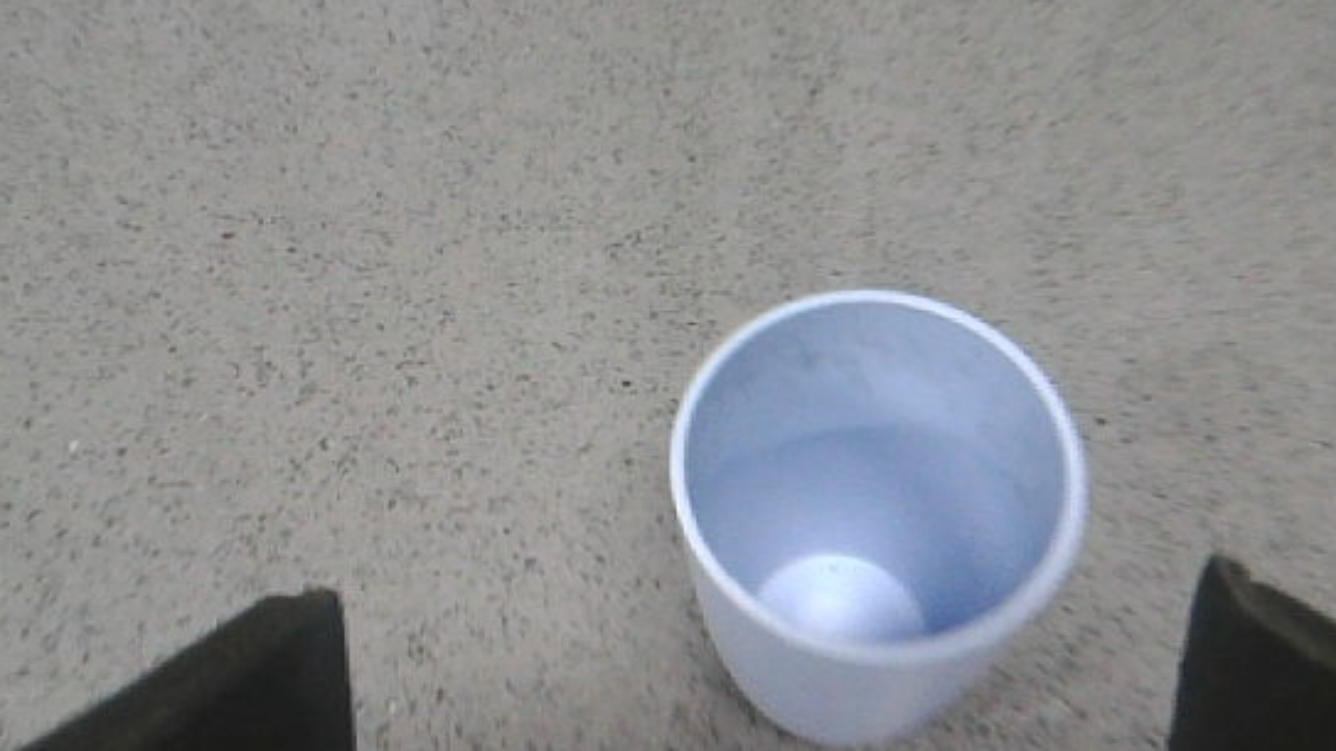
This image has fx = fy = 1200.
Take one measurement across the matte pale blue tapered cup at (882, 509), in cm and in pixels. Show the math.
Actual span ≈ 7.6 cm
Opposite edges: (690, 557), (1084, 459)
Span in pixels = √((1084 − 690)² + (557 − 459)²) = 406 px
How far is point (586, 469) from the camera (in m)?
0.346
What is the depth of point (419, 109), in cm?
41.8
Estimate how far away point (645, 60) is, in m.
0.435
